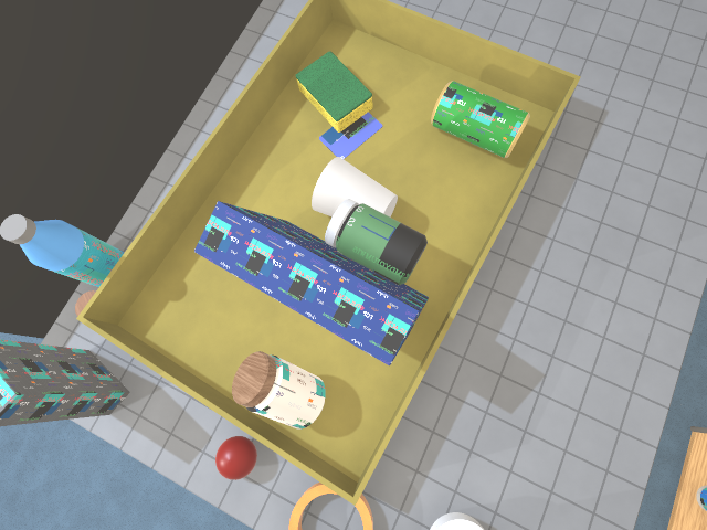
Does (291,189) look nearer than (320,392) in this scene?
No

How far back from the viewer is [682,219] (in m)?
0.59

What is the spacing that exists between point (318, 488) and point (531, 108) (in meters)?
0.60

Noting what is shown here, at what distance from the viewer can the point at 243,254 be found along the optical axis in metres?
0.42

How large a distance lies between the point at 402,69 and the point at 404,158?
15.9 cm

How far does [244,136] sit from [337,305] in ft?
1.23

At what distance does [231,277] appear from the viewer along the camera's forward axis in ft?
1.99

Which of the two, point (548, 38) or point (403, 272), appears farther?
point (548, 38)

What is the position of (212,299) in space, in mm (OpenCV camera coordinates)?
(-197, 49, 599)

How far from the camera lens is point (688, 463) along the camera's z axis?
1.21 meters

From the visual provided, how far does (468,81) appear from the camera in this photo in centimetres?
66.5

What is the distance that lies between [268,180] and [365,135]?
0.16m

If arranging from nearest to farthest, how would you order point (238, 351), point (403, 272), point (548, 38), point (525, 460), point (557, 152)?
point (403, 272), point (525, 460), point (238, 351), point (557, 152), point (548, 38)

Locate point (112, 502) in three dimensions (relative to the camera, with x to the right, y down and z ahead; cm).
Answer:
(-73.8, 72.8, 131.0)

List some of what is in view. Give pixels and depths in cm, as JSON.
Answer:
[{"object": "can", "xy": [478, 118], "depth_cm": 57.8}, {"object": "card", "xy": [350, 136], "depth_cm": 65.3}, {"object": "box", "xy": [313, 278], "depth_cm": 40.3}, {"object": "bottle", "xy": [62, 247], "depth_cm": 49.8}]

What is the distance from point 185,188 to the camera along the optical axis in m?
0.58

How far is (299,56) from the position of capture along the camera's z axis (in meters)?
0.68

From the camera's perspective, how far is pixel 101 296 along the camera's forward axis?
54.1 centimetres
